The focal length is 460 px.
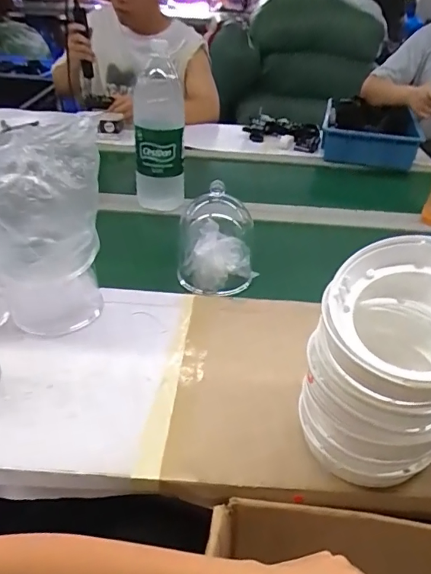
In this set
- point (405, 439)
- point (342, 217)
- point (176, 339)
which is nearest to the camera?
point (405, 439)

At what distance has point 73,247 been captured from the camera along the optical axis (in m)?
0.60

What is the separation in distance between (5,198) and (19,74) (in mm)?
1569

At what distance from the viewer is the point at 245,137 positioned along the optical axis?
1.32 meters

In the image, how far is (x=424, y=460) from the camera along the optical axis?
1.513 feet

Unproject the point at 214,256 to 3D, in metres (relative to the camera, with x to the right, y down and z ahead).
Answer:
(-0.002, -0.049, 0.753)

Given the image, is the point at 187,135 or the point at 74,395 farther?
the point at 187,135

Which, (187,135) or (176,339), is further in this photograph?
(187,135)

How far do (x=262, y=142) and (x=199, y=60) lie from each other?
0.28 m

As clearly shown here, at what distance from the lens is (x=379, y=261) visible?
0.46m

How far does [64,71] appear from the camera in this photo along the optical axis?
1.35 metres

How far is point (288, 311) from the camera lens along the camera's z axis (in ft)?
2.33

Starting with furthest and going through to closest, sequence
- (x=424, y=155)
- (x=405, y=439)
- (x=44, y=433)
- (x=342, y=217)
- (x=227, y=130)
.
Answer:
1. (x=227, y=130)
2. (x=424, y=155)
3. (x=342, y=217)
4. (x=44, y=433)
5. (x=405, y=439)

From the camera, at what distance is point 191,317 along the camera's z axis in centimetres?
72.0

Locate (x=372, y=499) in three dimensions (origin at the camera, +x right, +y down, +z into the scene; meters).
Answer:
(0.166, 0.224, 0.476)

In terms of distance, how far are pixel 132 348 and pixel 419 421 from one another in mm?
394

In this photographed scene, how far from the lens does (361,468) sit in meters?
0.47

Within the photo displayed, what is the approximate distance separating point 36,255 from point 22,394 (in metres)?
0.17

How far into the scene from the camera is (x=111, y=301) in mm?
735

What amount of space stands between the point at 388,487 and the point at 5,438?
16.80 inches

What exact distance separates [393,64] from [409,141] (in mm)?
359

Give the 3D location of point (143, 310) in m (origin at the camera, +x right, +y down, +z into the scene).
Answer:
(-0.112, 0.036, 0.722)

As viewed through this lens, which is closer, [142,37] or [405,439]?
[405,439]
